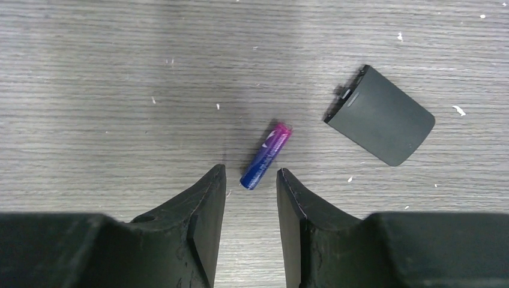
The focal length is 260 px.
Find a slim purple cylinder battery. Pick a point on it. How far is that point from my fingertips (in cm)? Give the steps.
Where the fingertips would meet: pixel (250, 174), depth ≈ 14.9 cm
Slim purple cylinder battery: pixel (278, 137), depth ≈ 14.5 cm
Forward = object depth - fingertip depth = 14.5 - 14.9 = -0.4 cm
Right of the fingertips ≈ 1.5 cm
Down from the fingertips ≈ -2.1 cm
Total distance = sqrt(forward^2 + right^2 + down^2) = sqrt((-0.4)^2 + 1.5^2 + (-2.1)^2) = 2.6 cm
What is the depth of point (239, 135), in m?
0.15
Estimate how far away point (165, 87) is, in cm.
13.8
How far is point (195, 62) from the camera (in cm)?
13.5
